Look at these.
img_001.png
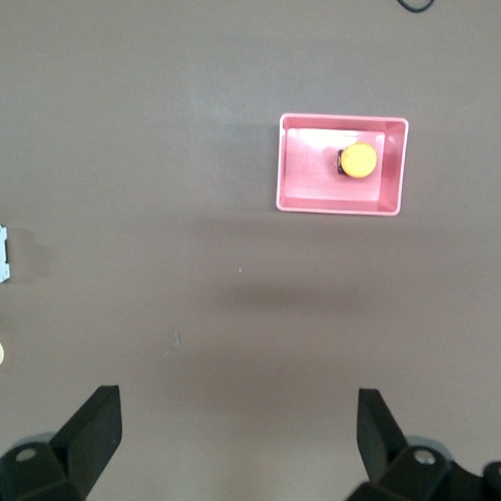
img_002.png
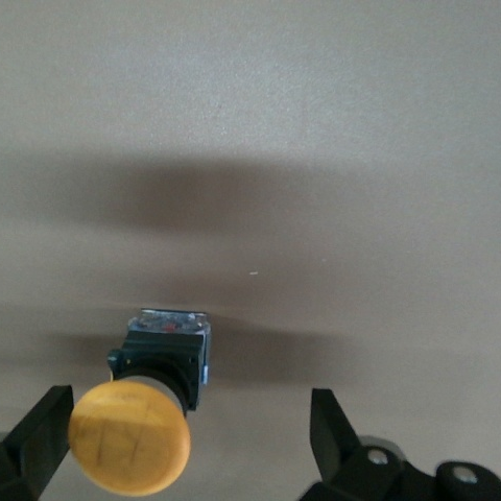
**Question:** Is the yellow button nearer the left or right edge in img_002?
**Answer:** Left

